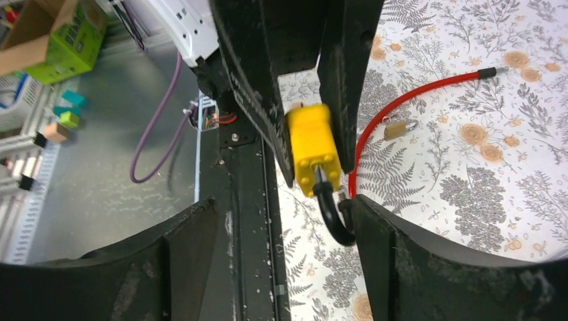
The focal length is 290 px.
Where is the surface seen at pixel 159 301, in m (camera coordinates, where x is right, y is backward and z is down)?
(-0.036, -0.080, 0.038)

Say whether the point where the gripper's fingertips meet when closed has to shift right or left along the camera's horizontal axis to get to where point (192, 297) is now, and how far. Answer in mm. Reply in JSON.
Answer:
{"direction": "left", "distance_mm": 35}

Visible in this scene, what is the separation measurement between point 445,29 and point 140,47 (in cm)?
70.8

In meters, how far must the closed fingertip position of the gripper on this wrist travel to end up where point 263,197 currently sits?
0.351

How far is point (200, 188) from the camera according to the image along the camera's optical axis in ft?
1.719

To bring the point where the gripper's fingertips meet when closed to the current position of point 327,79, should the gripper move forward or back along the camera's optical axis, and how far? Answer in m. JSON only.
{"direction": "forward", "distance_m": 0.022}

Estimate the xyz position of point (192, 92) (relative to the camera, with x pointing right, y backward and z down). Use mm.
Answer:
(-208, -637, -157)

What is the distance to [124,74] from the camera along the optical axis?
710 mm

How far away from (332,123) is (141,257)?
13.0cm

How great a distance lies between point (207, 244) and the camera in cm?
12.8

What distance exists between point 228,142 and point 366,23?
44.1 centimetres

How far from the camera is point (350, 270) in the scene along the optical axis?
421mm

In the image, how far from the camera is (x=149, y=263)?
0.075m

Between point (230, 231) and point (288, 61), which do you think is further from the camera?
point (230, 231)

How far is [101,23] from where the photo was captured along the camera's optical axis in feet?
2.570

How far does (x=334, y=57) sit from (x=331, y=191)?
71mm

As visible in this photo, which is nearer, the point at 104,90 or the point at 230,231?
the point at 230,231

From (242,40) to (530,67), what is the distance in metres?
0.600

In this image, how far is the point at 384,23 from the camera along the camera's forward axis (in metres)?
0.618

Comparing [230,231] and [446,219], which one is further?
[230,231]

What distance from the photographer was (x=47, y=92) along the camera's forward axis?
0.739m

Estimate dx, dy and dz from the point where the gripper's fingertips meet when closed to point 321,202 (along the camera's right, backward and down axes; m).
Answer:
(0.018, 0.007, 0.001)

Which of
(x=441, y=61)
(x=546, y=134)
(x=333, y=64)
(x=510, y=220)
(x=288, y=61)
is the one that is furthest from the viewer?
(x=441, y=61)

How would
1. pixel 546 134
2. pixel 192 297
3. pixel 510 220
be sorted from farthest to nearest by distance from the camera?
pixel 546 134
pixel 510 220
pixel 192 297

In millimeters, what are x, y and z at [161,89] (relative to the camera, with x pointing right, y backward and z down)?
(-288, -661, -171)

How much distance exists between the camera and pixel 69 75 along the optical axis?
0.727 meters

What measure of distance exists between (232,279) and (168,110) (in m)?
0.389
